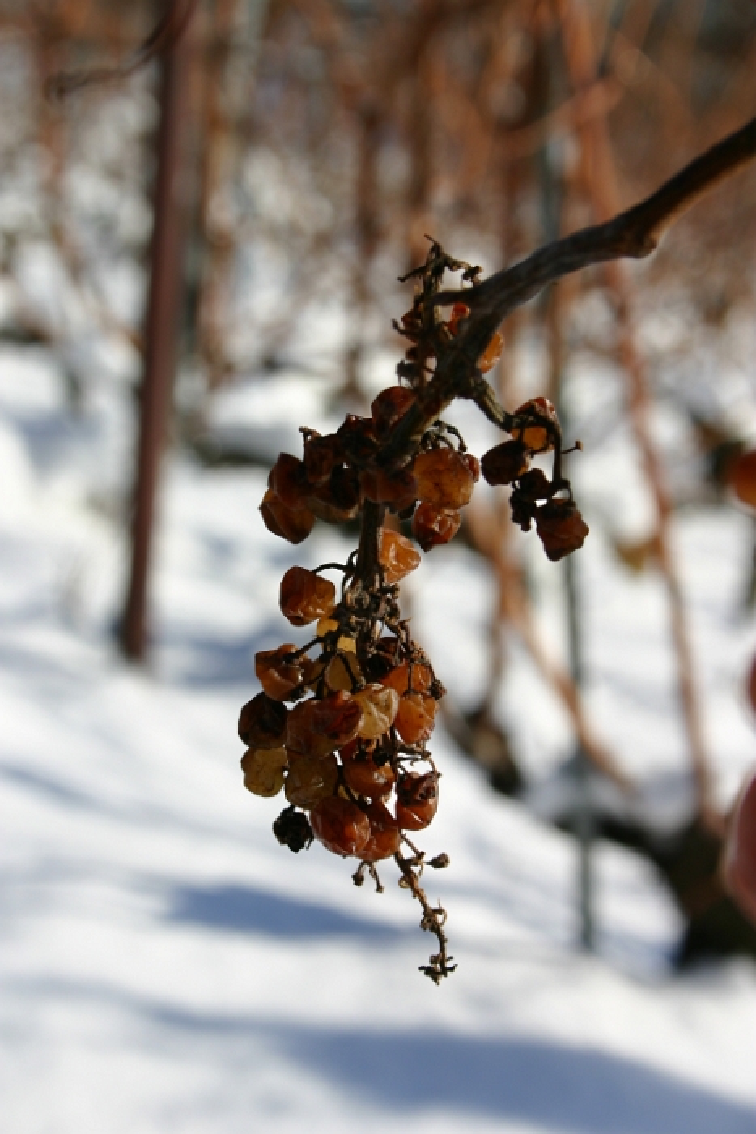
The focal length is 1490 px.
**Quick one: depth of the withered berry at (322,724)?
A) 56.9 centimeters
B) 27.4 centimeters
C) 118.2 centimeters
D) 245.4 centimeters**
B

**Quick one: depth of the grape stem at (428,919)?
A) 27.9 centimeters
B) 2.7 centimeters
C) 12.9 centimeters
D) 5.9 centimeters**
A

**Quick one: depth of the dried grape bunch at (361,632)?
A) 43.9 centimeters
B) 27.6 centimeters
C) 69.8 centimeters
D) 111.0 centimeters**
B

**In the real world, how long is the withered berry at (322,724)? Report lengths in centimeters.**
1.5 centimeters

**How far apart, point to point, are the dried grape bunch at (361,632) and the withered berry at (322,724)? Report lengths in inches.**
0.7 inches

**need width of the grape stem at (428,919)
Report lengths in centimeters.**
0.5 centimeters

